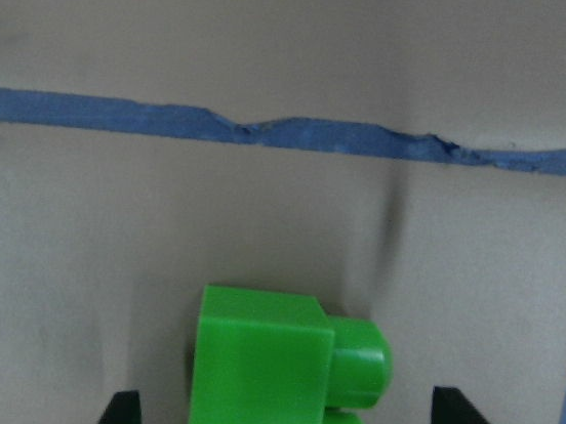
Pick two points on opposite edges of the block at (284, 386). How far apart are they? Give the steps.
Real size ≈ 5.7 cm
Edges: (192, 378), (380, 396)
Size in the image = √((380 − 192)² + (396 − 378)²) = 189 px
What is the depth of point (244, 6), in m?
0.146
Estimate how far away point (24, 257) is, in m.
0.156
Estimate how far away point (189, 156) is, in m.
0.153
